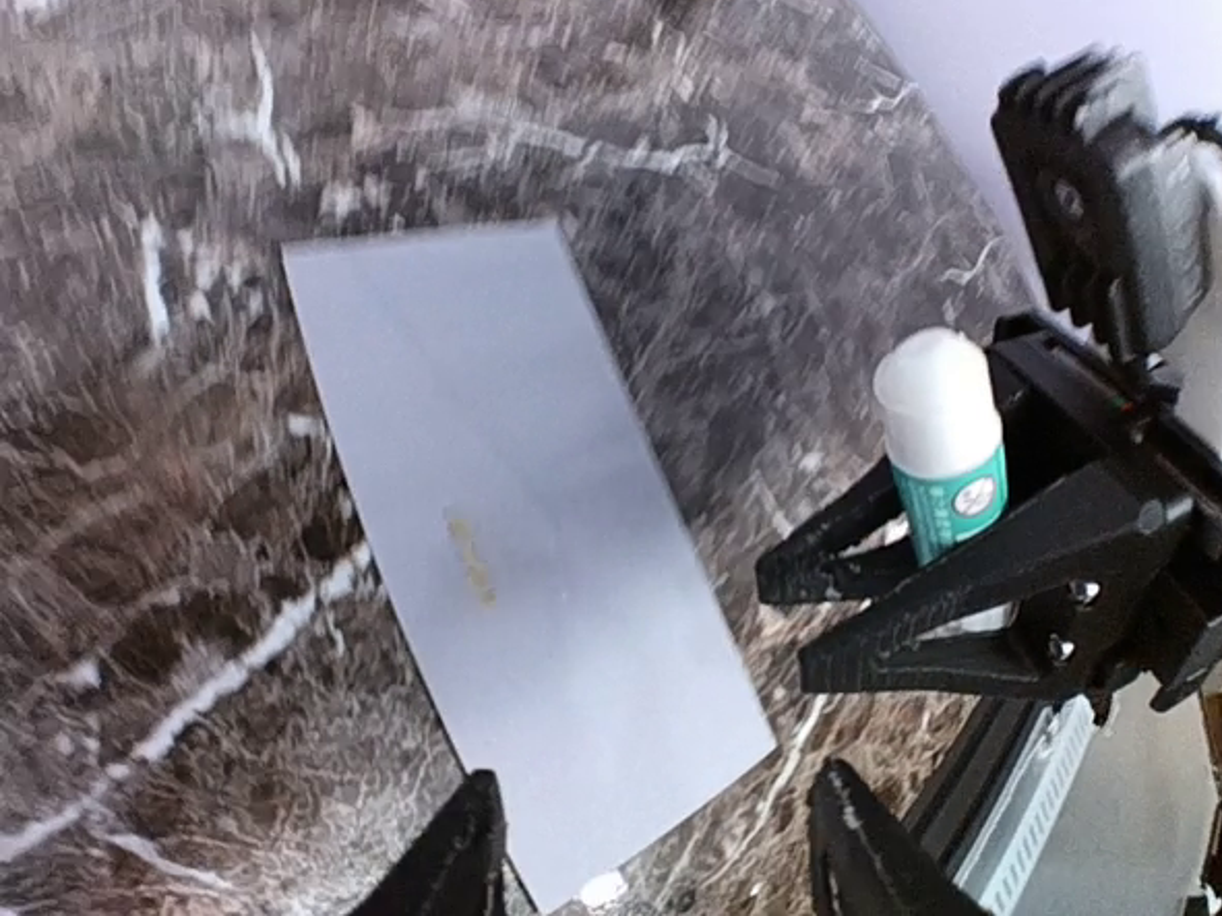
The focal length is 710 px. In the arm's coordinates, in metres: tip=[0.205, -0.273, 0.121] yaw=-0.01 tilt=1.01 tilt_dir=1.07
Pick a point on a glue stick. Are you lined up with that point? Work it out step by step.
Glue stick: at (931, 387)
Spot straight below the gripper: (413, 755)
Error right in the image: about 0.035 m
Error up in the image: about 0.063 m
Image right, in the arm's axes = (cos(yaw), sin(yaw)) = (cos(-0.01), sin(-0.01)) = (1.000, -0.010)
Image up, in the arm's axes = (-sin(yaw), cos(yaw)) = (0.010, 1.000)
Move = error right * image right + error up * image up = 0.035 * (1.000, -0.010) + 0.063 * (0.010, 1.000) = (0.036, 0.063) m
Target = tip + move = (0.205, -0.273) + (0.036, 0.063) = (0.241, -0.210) m
Distance to move = sqrt(0.036^2 + 0.063^2) = 0.073 m
Lined up (within 0.02 m)? 0.073 >= 0.02, so no
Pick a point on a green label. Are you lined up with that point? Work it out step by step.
Green label: at (948, 511)
Spot straight below the gripper: (413, 755)
Error right in the image: about 0.054 m
Error up in the image: about 0.047 m
Image right, in the arm's axes = (cos(yaw), sin(yaw)) = (cos(-0.01), sin(-0.01)) = (1.000, -0.010)
Image up, in the arm's axes = (-sin(yaw), cos(yaw)) = (0.010, 1.000)
Move = error right * image right + error up * image up = 0.054 * (1.000, -0.010) + 0.047 * (0.010, 1.000) = (0.054, 0.046) m
Target = tip + move = (0.205, -0.273) + (0.054, 0.046) = (0.259, -0.227) m
Distance to move = sqrt(0.054^2 + 0.046^2) = 0.071 m
Lined up (within 0.02 m)? 0.071 >= 0.02, so no
